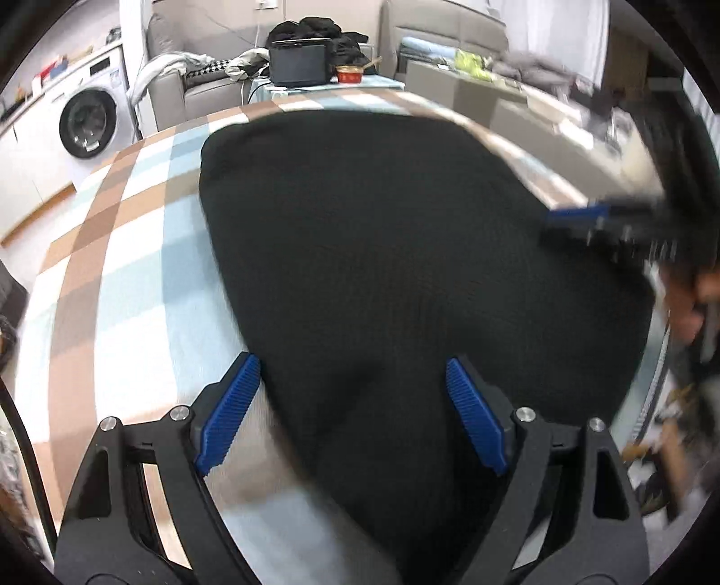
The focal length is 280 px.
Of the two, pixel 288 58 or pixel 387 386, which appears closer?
pixel 387 386

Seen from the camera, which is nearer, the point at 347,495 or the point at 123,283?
the point at 347,495

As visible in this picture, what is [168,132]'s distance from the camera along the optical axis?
0.470 m

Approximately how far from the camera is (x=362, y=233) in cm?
18.8

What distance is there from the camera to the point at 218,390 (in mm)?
85

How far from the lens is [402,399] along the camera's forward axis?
0.407ft

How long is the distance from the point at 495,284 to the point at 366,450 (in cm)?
13.2

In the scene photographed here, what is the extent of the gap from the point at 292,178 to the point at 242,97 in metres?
1.897

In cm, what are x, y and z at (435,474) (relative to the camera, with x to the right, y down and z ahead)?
(3.8, 8.7, 10.3)

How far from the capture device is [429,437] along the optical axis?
0.369ft

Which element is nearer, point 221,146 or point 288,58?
point 221,146

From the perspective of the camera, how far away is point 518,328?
0.150m

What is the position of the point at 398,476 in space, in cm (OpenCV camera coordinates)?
(2.0, 8.6, 10.3)

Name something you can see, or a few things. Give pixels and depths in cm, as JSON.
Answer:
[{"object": "black garment", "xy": [383, 251], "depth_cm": 17.9}, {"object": "checked tablecloth", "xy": [126, 251], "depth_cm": 22.6}]

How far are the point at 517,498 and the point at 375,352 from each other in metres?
0.101

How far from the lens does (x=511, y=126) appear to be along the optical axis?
1.592ft

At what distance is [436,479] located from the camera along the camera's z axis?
0.335 feet

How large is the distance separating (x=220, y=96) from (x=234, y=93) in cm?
10.1
